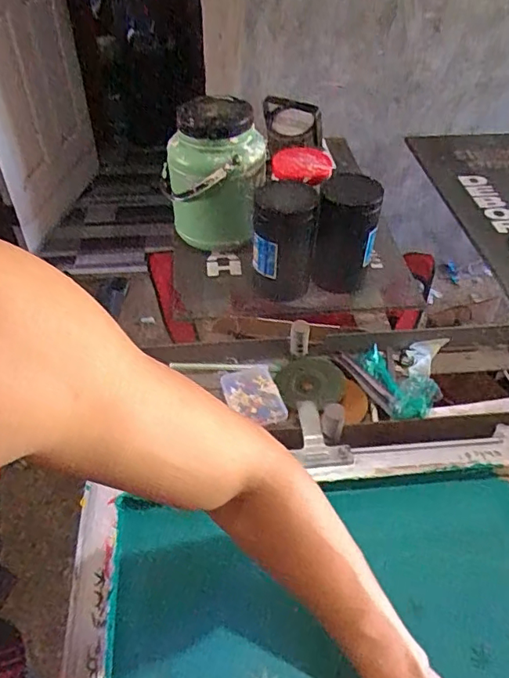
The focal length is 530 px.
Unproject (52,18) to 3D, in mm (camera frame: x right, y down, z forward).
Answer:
(-330, -523, 867)

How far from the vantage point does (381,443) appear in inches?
25.50

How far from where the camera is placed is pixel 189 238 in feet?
3.056

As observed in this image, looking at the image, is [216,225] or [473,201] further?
[473,201]

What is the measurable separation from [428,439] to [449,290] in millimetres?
2049

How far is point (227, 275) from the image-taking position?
2.991 feet

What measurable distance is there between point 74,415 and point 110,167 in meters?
0.775

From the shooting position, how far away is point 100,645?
0.485 metres

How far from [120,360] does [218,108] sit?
670mm

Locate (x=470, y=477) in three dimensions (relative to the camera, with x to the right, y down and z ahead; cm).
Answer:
(25.3, 16.3, 62.3)

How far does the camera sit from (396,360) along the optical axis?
2.569 feet

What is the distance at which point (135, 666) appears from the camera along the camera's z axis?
506 mm

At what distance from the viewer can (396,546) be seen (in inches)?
22.76

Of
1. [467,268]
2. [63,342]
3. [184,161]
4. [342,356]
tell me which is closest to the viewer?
[63,342]

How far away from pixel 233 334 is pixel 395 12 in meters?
1.285

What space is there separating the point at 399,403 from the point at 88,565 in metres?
0.401

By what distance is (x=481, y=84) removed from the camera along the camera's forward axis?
229.1 centimetres

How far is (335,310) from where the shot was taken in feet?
2.880

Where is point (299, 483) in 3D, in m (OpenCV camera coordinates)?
(0.035, 0.113, 0.415)

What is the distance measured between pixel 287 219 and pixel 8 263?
1.924ft

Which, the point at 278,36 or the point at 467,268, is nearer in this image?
the point at 278,36

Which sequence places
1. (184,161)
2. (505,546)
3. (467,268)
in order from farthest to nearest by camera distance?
1. (467,268)
2. (184,161)
3. (505,546)

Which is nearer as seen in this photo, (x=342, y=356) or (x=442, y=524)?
(x=442, y=524)
